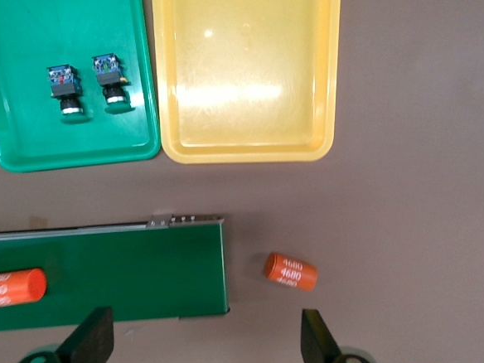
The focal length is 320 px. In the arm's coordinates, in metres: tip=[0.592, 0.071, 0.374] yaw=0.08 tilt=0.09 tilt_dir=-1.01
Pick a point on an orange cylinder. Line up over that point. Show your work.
Orange cylinder: pixel (16, 287)
Going straight down, the gripper lands at: (213, 192)
Offset right in the picture ≈ -0.284 m
Offset up in the picture ≈ -0.117 m
Picture right, in the arm's axes = (cos(yaw), sin(yaw)) = (cos(0.08), sin(0.08)) = (0.997, 0.080)
Picture up, in the arm's axes = (-sin(yaw), cos(yaw)) = (-0.080, 0.997)
Move = offset right · picture right + offset up · picture up = -0.284 · (0.997, 0.080) + (-0.117) · (-0.080, 0.997) = (-0.274, -0.139) m
New position = tip + move = (0.592, 0.071) + (-0.274, -0.139) = (0.318, -0.068) m
Distance to move = √((-0.274)² + (-0.139)²) = 0.307 m
Already lined up (within 0.02 m)? 0.307 ≥ 0.02, so no
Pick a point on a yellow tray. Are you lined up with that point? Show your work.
Yellow tray: pixel (247, 66)
Going straight down, the gripper lands at: (213, 192)
Offset right in the picture ≈ 0.056 m
Offset up in the picture ≈ 0.197 m
Picture right, in the arm's axes = (cos(yaw), sin(yaw)) = (cos(0.08), sin(0.08)) = (0.997, 0.080)
Picture up, in the arm's axes = (-sin(yaw), cos(yaw)) = (-0.080, 0.997)
Move = offset right · picture right + offset up · picture up = 0.056 · (0.997, 0.080) + 0.197 · (-0.080, 0.997) = (0.040, 0.201) m
New position = tip + move = (0.592, 0.071) + (0.040, 0.201) = (0.632, 0.272) m
Distance to move = √(0.040² + 0.201²) = 0.205 m
Lined up (within 0.02 m)? 0.205 ≥ 0.02, so no
